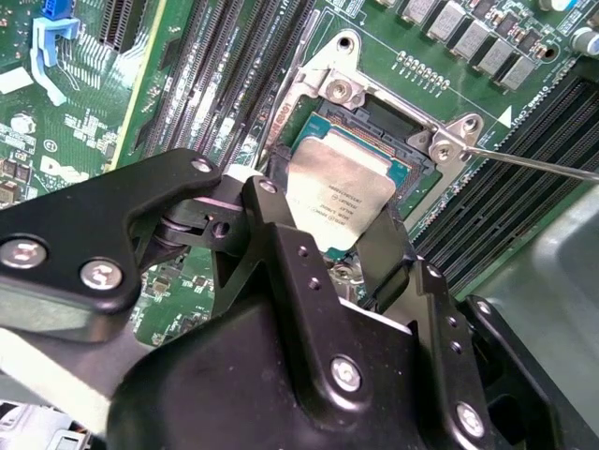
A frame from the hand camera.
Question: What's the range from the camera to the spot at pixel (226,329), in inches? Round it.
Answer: Roughly 3 inches from the viewpoint.

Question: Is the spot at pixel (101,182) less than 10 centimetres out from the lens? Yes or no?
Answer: Yes.

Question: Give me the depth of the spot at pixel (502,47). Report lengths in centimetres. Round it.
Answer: The camera is 12 centimetres from the spot at pixel (502,47).

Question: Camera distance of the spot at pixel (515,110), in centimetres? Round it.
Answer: About 13 centimetres.

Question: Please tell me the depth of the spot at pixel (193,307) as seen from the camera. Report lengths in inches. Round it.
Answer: That's 8 inches.

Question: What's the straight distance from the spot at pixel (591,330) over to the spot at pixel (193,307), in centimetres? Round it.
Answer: Close to 17 centimetres.

